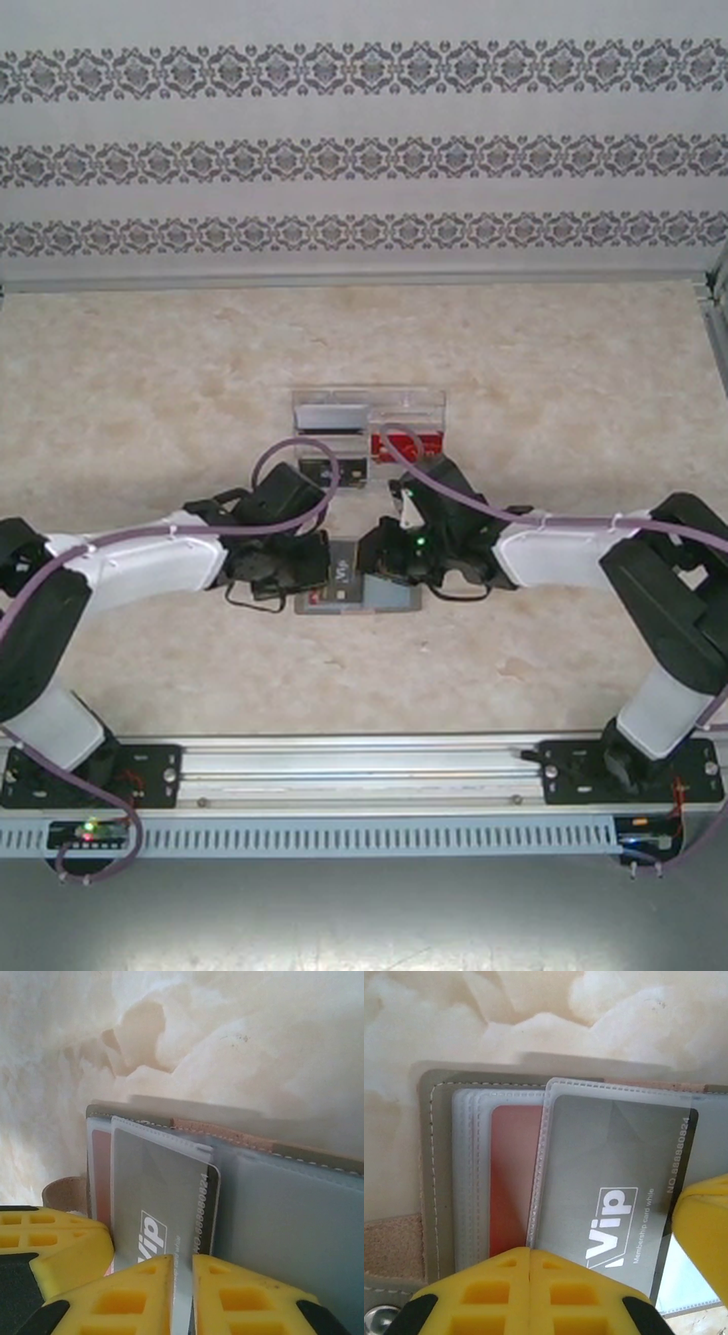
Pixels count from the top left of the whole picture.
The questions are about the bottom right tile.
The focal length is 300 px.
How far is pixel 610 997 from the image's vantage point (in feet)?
0.323

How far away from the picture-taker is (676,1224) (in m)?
0.102

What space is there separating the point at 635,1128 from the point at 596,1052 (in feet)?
0.093

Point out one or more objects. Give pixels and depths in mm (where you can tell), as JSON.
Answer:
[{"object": "pale marbled tabletop", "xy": [517, 1016], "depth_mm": 87}, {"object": "strap", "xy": [373, 1251], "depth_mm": 82}, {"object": "tilted clear sleeve", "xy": [551, 1123]}, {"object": "metal snap", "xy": [381, 1318], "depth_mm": 83}, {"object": "reddish-orange card", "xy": [513, 1175], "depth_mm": 85}, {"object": "glossy grey VIP card", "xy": [615, 1160], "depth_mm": 98}]

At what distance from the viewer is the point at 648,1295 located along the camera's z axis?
118mm

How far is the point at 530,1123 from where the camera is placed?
0.275 ft

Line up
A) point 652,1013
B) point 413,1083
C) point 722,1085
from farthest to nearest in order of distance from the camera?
point 722,1085 → point 652,1013 → point 413,1083

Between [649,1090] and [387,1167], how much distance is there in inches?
3.27

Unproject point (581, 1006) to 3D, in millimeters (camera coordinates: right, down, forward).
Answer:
(11, -46, 95)

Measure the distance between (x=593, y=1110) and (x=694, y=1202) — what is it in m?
0.043

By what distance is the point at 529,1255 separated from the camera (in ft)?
0.277

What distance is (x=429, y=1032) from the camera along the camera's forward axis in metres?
0.077

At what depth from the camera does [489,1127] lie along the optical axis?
0.080m

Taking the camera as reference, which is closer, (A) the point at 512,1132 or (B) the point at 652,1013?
(A) the point at 512,1132

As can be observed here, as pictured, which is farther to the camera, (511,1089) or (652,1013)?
(652,1013)

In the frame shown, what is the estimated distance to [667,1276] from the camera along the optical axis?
0.120m

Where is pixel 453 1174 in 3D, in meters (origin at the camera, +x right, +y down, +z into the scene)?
(-0.026, 0.006, 0.083)

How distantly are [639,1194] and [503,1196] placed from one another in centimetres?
4.8
